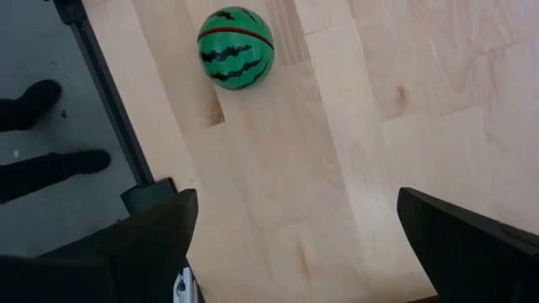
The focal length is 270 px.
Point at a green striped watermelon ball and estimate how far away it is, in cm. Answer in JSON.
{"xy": [236, 48], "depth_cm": 19.3}
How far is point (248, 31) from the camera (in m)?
0.194
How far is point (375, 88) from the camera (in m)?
0.254
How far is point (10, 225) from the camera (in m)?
1.213
